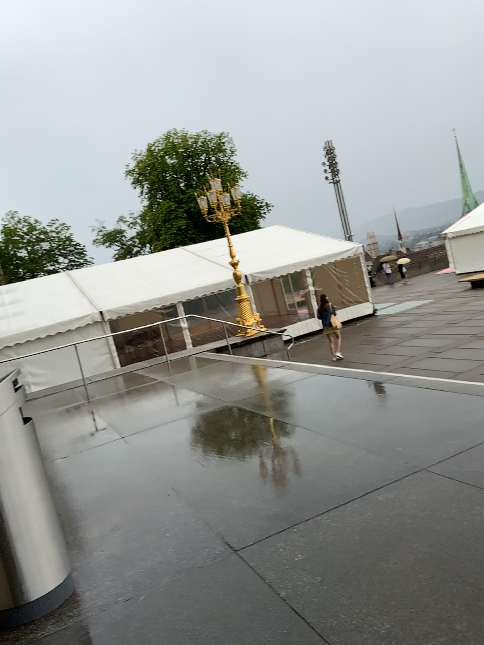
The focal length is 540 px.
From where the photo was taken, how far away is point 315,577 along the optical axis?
8.52ft

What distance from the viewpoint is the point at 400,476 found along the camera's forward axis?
11.5 feet

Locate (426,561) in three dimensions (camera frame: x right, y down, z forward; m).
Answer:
(0.85, 1.12, 2.51)

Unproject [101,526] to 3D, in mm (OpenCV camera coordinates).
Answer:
(-973, 1412, 3695)

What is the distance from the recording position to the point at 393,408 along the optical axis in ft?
16.3

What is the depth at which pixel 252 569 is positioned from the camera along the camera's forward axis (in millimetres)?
2793

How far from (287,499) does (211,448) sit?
138 centimetres

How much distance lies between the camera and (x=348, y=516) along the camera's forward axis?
3.12 metres

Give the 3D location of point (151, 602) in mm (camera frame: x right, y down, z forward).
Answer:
(-461, 1416, 2711)

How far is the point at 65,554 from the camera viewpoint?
10.8 feet

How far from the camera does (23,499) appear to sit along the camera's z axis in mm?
2758

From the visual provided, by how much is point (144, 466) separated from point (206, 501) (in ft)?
3.75

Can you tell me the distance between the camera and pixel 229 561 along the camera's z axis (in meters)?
2.92

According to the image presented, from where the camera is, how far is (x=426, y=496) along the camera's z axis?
124 inches
